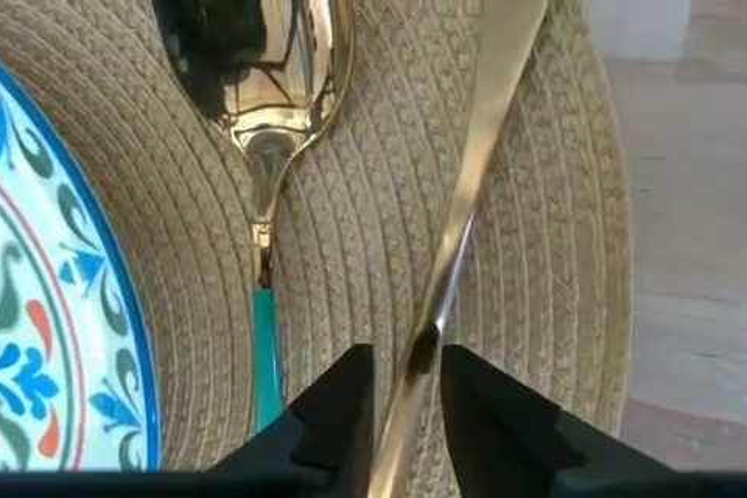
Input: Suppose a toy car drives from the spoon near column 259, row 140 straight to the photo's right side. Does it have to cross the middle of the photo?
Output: yes
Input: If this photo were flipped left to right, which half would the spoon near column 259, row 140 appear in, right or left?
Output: right
